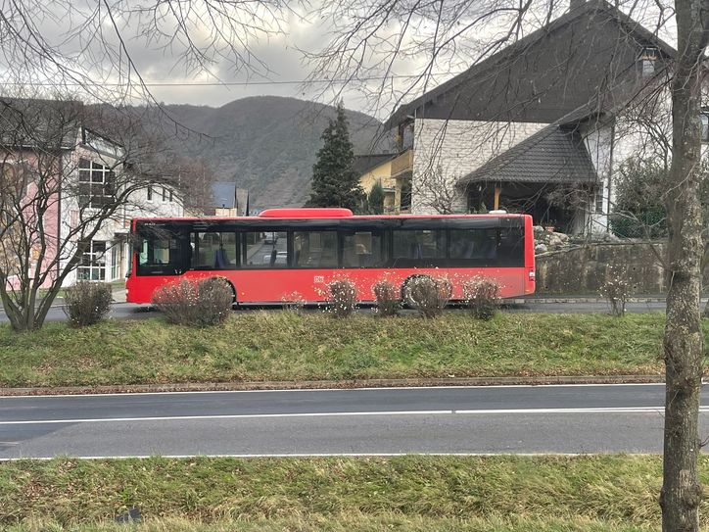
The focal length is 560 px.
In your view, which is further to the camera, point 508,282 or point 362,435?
point 508,282

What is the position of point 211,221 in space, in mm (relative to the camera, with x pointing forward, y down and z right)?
(17781, -1404, -4570)

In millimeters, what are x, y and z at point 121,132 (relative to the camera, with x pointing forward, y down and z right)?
(9125, -2177, -3802)

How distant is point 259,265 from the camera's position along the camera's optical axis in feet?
58.3

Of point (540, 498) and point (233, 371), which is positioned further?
point (233, 371)

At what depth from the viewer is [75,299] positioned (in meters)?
13.6

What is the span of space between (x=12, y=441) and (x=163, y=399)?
3087mm

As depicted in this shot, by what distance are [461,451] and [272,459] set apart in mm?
2178

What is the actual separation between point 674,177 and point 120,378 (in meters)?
11.1

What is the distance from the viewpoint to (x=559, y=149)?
4.61 metres

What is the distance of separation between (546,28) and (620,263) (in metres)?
23.2

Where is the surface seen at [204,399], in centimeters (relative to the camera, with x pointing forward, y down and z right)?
(1022, 244, -275)

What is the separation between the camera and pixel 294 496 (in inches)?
203

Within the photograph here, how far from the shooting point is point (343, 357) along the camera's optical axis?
12.5 meters

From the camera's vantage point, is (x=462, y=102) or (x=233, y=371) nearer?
(x=462, y=102)

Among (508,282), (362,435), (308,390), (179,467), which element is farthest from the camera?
(508,282)

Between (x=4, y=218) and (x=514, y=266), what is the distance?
48.5 ft

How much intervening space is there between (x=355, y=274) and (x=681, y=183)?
14941mm

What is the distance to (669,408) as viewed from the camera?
3129 mm

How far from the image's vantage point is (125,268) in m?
43.0

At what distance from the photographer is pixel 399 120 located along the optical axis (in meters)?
3.88

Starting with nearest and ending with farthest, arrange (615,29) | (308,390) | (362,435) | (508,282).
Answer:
(615,29)
(362,435)
(308,390)
(508,282)

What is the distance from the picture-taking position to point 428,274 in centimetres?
1725
